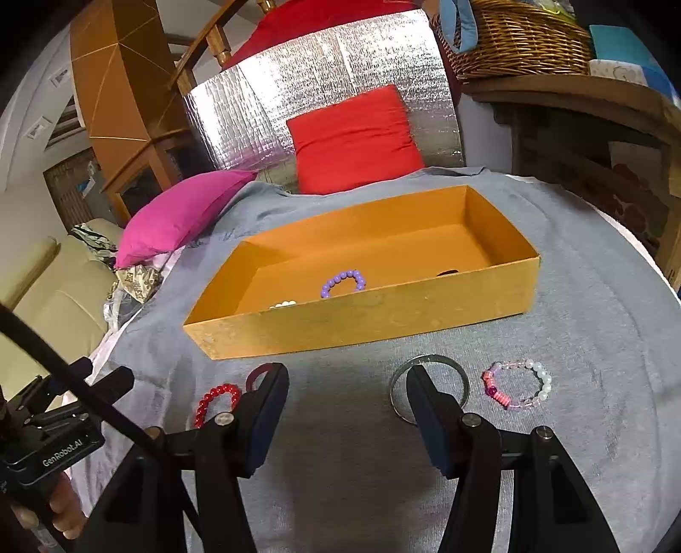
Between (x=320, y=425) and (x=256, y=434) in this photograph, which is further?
(x=320, y=425)

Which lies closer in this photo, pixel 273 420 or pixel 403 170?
pixel 273 420

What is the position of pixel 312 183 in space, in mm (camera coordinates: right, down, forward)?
(-101, -358, 747)

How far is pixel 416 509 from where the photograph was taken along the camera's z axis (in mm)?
124

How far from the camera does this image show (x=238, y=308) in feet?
1.19

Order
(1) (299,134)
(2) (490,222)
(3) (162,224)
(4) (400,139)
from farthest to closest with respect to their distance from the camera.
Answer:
(1) (299,134) → (4) (400,139) → (3) (162,224) → (2) (490,222)

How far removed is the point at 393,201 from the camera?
34.3 cm

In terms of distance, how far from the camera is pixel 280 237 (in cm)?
39.5

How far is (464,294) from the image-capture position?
0.20 metres

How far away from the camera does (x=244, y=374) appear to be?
0.26 meters

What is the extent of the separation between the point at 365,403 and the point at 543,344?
16.4 cm

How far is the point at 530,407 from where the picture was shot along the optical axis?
146mm

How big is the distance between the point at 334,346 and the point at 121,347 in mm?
501

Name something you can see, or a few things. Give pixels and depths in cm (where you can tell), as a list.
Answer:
- red bead bracelet [215, 398]
- purple bead bracelet [343, 283]
- pink-and-white bracelet [517, 387]
- orange box [362, 323]: 22.5 cm
- silver bangle [432, 358]

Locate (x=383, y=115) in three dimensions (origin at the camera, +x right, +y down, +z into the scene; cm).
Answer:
(12.2, -59.1, 68.2)

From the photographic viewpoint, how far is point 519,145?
2.299ft

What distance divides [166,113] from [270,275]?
1.01 metres

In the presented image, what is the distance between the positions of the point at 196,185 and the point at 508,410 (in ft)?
2.55
